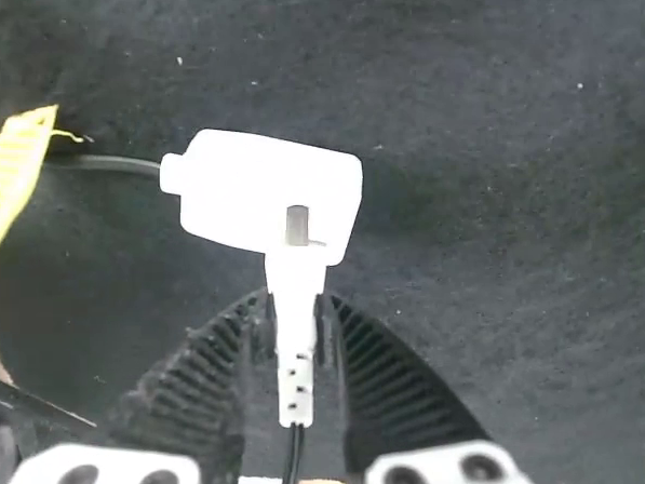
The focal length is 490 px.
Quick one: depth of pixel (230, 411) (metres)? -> 0.091 m, roughly.
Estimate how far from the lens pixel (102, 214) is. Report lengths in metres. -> I'd say 0.163 m.
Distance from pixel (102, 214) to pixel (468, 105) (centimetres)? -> Straight line: 12.0 cm.
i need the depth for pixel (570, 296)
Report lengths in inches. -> 6.7 in, roughly.
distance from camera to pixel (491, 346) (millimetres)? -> 188 mm.
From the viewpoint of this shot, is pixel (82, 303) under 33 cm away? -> yes
